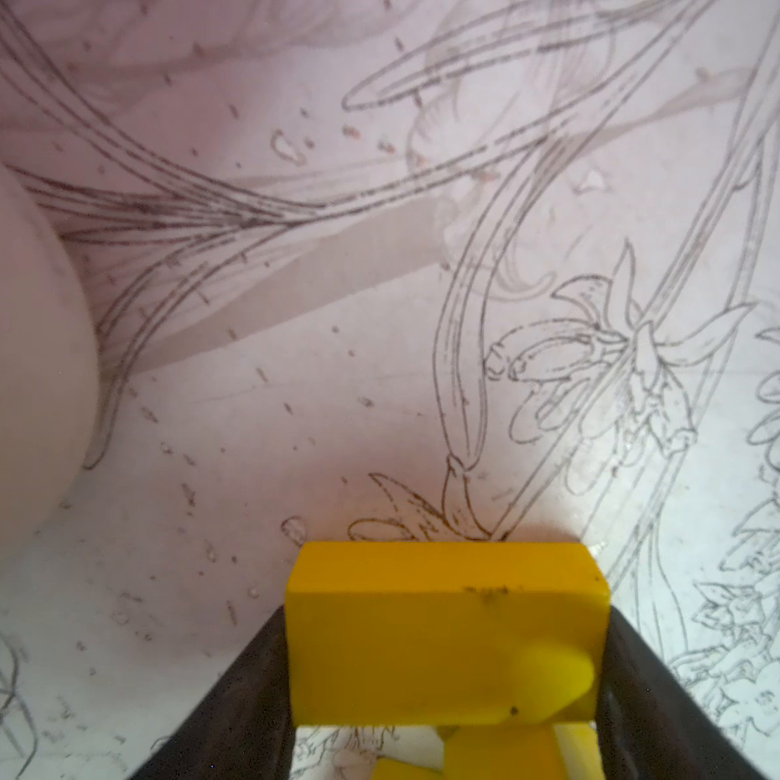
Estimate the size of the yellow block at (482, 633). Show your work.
True span ≈ 6.0 cm
Edges: (286, 633), (605, 633)
Apparent span = 605 − 286 = 319 px
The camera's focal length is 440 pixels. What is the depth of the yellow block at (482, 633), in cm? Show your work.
Depth = focal length × true span ÷ apparent span = 440 × 6.0 ÷ 319 = 8.3 cm
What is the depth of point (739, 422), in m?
0.09
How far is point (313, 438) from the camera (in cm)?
8.8
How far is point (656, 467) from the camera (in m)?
0.09
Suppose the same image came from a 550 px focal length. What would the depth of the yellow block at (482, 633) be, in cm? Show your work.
Depth = focal length × true span ÷ apparent span = 550 × 6.0 ÷ 319 = 10.3 cm
